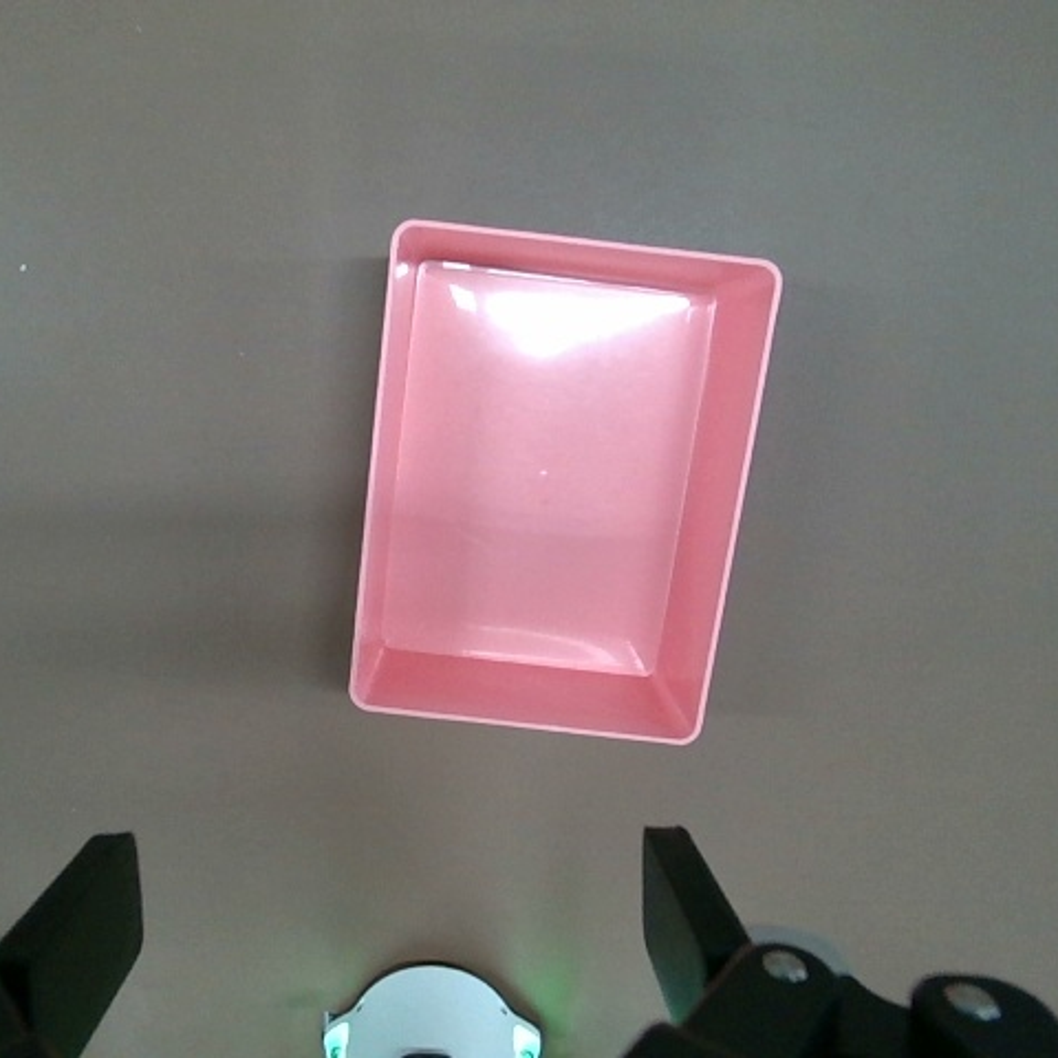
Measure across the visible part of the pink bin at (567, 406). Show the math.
Actual size ~ 32.6 cm
Edge pixels: (533, 726), (588, 240)
Size in pixels = sqrt((588 - 533)**2 + (726 - 240)**2) = 489 px
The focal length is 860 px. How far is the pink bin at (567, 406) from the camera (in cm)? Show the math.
Distance = focal length * actual size / size in pixels = 860 * 32.6 / 489 = 57.3 cm
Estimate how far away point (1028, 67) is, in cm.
57.9
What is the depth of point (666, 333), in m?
0.62
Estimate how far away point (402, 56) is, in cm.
58.9
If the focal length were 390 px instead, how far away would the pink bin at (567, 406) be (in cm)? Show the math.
Distance = focal length * actual size / size in pixels = 390 * 32.6 / 489 = 26.0 cm
